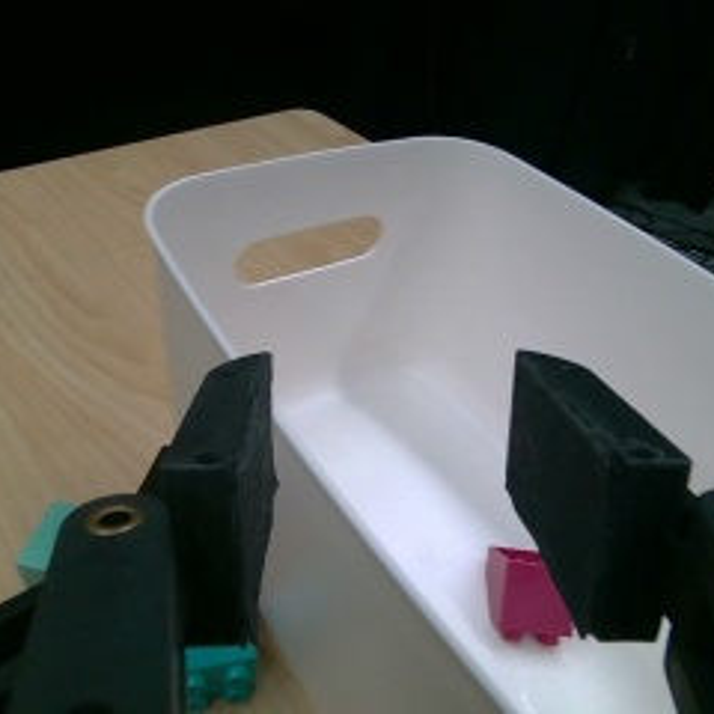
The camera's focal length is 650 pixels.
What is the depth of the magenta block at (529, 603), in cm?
26.6
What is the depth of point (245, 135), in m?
0.639
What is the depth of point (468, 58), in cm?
151.1
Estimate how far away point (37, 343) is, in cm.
39.1
